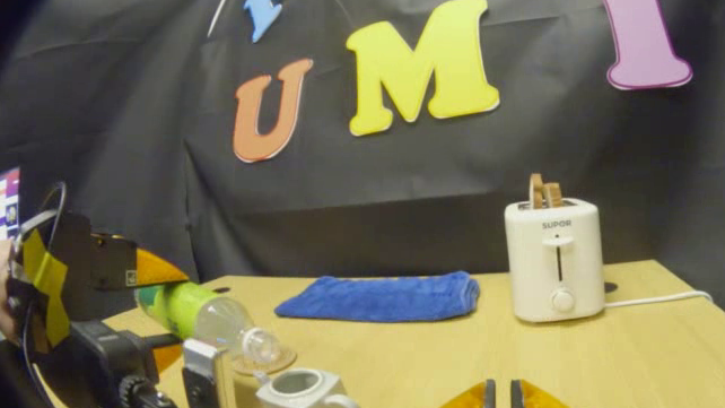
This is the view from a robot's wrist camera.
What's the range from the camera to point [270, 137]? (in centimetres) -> Approximately 101.5 centimetres
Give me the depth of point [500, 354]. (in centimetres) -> Approximately 34.7 centimetres
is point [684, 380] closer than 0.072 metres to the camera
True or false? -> False
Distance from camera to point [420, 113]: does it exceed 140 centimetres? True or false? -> False
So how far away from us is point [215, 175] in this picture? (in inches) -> Approximately 45.4 inches
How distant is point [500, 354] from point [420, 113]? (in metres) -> Approximately 0.571 metres
